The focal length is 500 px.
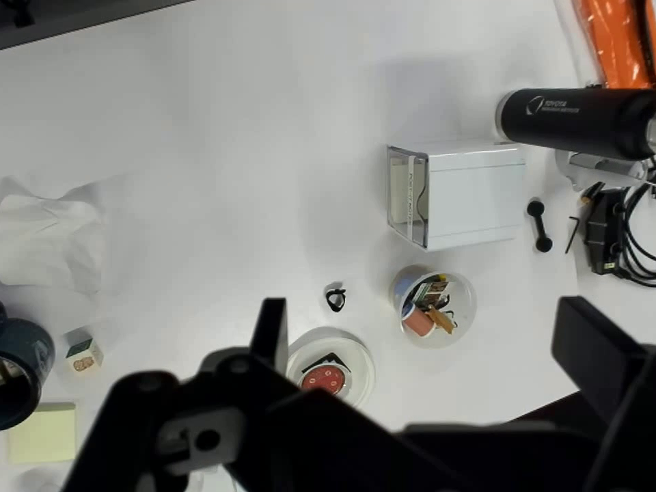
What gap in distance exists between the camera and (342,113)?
64.9 centimetres

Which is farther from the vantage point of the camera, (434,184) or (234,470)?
(434,184)

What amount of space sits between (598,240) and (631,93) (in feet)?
1.042

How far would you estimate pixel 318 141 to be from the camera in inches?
25.63

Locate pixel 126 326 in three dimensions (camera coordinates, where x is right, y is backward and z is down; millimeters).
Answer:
(-266, -660, 106)

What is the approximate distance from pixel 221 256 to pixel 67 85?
267mm

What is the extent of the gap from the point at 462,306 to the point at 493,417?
0.926 ft

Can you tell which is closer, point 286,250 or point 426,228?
point 426,228

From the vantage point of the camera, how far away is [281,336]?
136 millimetres

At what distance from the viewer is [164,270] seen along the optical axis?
0.650 metres

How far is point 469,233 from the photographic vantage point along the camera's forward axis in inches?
22.92

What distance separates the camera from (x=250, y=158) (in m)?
0.637

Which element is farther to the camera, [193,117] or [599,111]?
[193,117]

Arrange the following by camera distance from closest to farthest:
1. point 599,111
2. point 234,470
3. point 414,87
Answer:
1. point 234,470
2. point 599,111
3. point 414,87

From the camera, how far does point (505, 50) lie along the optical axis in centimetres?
67.9

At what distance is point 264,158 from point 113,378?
36.1 centimetres

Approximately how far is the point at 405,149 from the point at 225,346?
362 millimetres

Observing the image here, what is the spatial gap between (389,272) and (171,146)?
34.5 cm

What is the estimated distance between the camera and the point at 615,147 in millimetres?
515

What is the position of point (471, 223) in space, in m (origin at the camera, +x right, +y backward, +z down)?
(0.166, -0.579, -0.026)

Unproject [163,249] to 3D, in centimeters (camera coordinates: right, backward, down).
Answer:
(-21.1, -64.3, 0.5)

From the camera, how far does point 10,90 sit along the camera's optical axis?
556mm

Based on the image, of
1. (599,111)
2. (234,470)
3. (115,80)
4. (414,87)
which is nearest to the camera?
(234,470)
